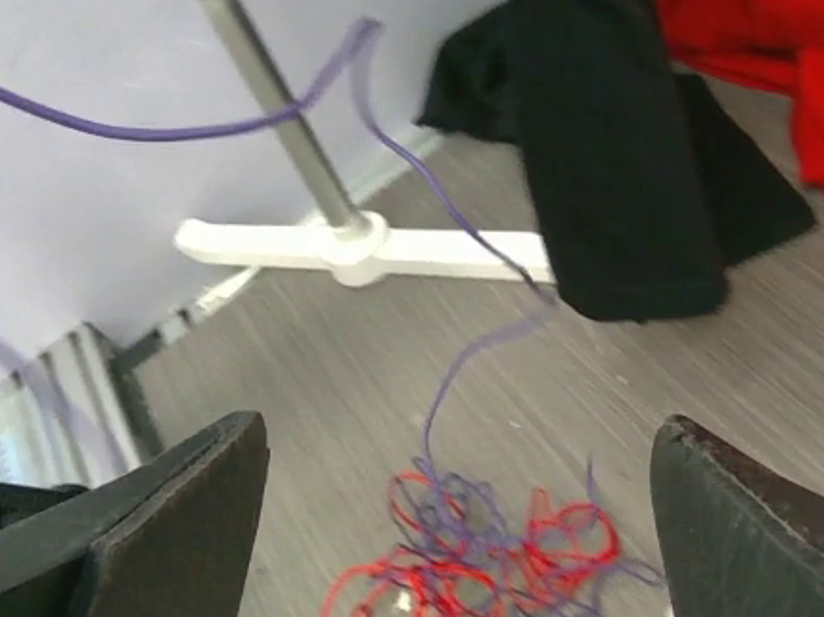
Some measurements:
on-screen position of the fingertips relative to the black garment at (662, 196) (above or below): below
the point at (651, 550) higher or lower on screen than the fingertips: lower
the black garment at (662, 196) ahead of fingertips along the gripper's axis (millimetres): 190
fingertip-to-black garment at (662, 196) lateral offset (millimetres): right 86
